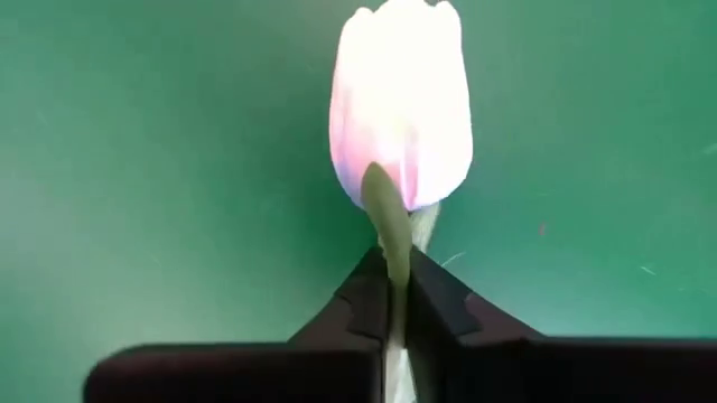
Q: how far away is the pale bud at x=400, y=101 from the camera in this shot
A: 9.7cm.
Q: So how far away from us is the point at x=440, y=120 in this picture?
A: 9.9cm.
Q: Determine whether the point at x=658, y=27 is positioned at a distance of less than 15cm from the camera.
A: Yes.
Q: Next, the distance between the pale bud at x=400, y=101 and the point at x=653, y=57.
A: 7.1cm.
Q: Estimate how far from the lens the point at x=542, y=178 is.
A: 10.7cm.
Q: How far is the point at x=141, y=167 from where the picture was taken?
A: 11.1cm.
